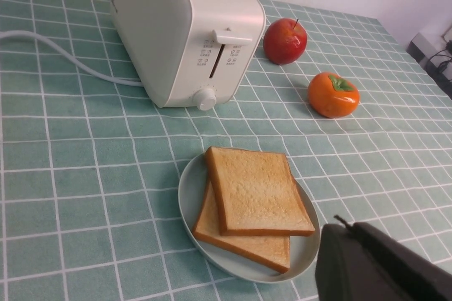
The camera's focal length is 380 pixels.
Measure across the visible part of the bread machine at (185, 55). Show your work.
Real size ≈ 17.0 cm
Edges: (129, 55), (252, 55)
Apparent size = 252 - 129 = 123 px
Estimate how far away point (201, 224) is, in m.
0.399
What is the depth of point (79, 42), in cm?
54.2
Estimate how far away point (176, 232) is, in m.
0.414
